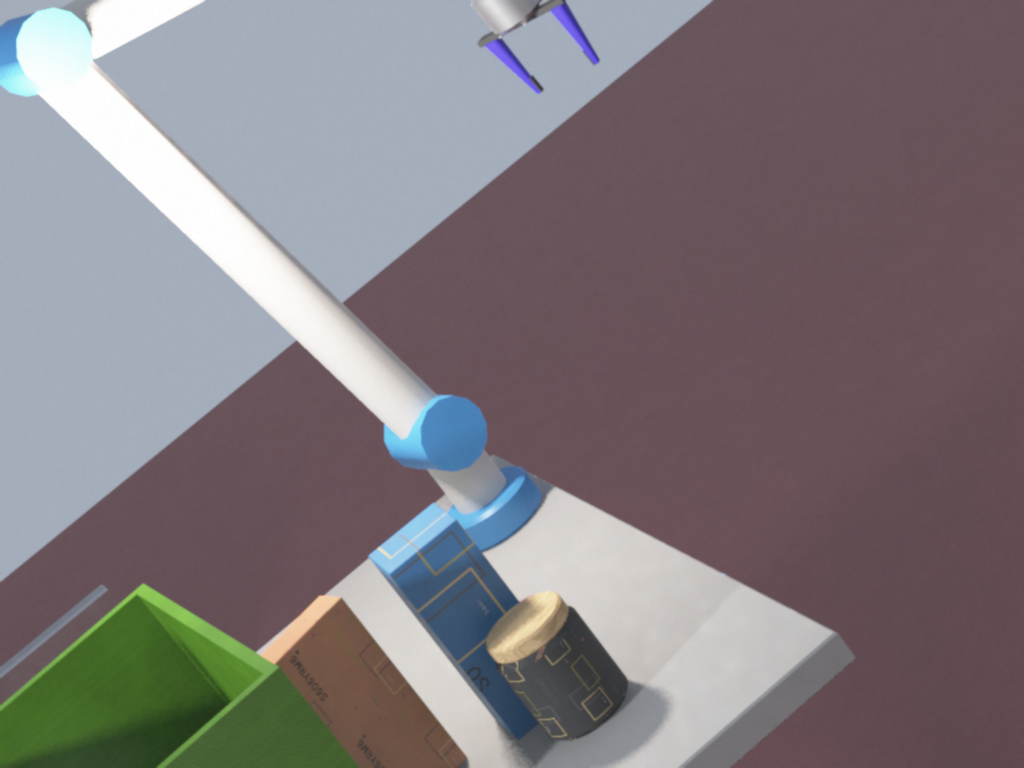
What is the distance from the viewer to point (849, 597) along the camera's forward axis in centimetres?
451.1

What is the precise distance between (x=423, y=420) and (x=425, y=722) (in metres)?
0.408

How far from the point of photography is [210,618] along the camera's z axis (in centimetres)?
607.7

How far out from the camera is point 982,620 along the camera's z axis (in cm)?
421.9

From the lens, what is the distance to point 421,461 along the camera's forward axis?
9.766ft

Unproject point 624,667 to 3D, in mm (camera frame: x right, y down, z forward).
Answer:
(94, 236, 2608)

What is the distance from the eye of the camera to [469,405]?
9.761ft

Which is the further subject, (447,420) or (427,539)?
(447,420)

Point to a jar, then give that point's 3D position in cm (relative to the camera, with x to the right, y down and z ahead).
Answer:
[557, 666], at (3.7, 22.7, 251.8)

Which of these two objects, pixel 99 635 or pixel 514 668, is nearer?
pixel 514 668

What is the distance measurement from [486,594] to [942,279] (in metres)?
2.793

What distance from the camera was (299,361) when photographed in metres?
7.121

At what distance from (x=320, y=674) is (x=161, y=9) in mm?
654

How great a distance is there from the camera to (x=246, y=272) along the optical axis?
288.7 centimetres

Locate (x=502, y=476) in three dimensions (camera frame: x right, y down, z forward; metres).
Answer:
(-0.009, 0.089, 3.019)

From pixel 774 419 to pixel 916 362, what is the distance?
0.284 meters

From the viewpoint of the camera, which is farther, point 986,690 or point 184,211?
point 986,690

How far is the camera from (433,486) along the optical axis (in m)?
5.926
